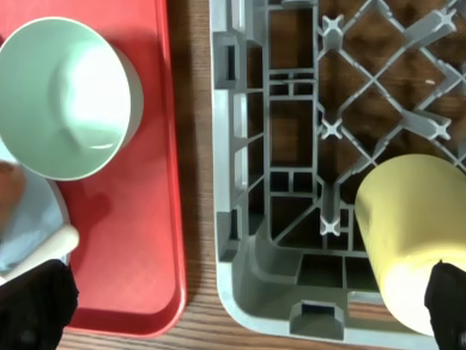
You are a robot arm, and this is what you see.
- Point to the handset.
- I can't tell, because I don't see any handset.
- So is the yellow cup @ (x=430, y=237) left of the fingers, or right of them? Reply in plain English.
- With the gripper as reference, the yellow cup @ (x=430, y=237) sits to the right.
